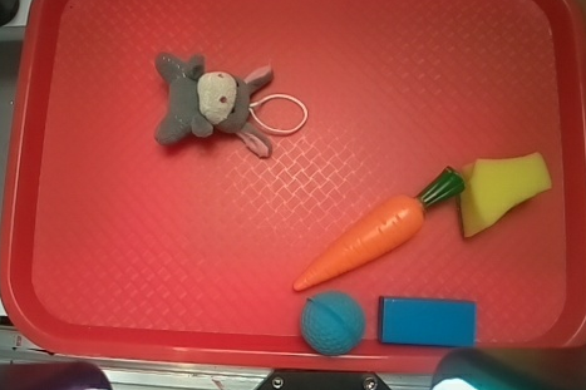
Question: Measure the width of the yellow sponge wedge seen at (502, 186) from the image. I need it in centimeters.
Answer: 4 cm

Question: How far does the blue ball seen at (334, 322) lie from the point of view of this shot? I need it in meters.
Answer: 0.25 m

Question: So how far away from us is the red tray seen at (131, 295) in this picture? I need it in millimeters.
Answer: 292 mm

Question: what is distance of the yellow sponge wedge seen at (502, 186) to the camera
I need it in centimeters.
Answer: 26 cm

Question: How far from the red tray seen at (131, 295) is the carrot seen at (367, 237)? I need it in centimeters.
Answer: 17 cm

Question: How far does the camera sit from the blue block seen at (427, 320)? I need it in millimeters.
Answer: 269 mm

